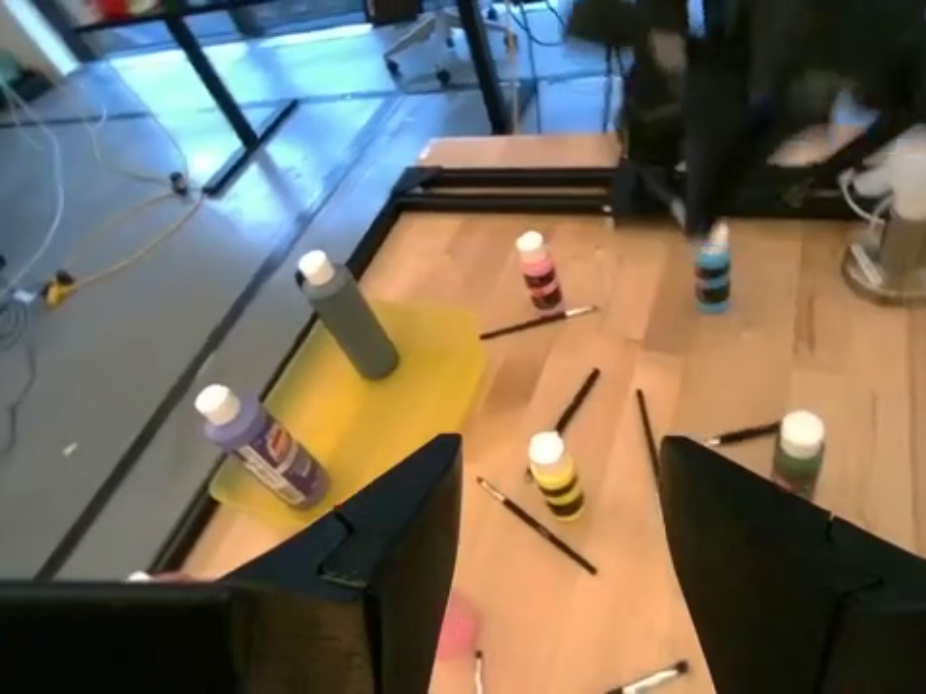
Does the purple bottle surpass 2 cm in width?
Yes

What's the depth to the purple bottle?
Approximately 51.6 cm

